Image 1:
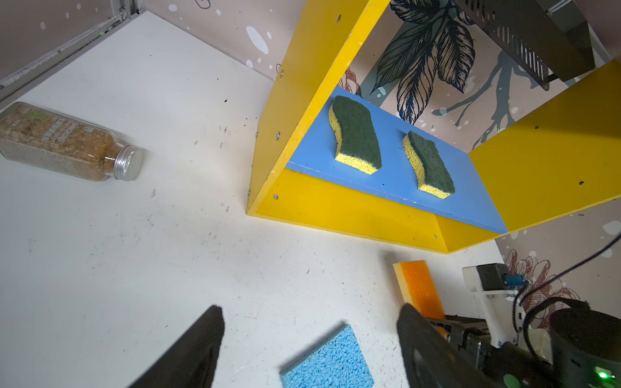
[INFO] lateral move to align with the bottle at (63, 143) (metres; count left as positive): +0.263
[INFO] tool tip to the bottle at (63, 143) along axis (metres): 0.174
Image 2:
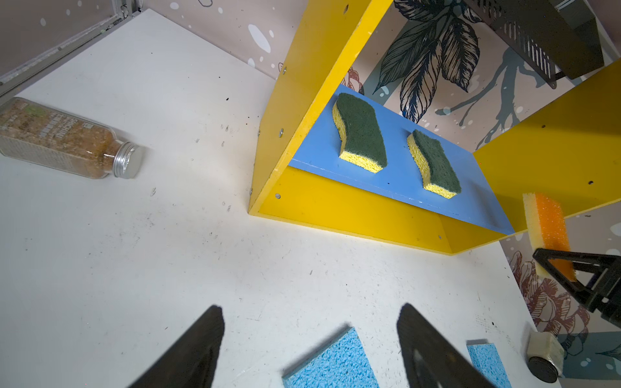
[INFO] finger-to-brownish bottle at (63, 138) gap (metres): 0.311
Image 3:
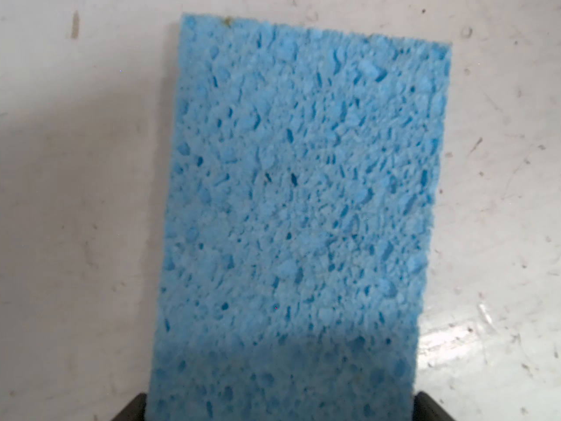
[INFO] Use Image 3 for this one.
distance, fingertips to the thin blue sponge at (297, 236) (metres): 0.053
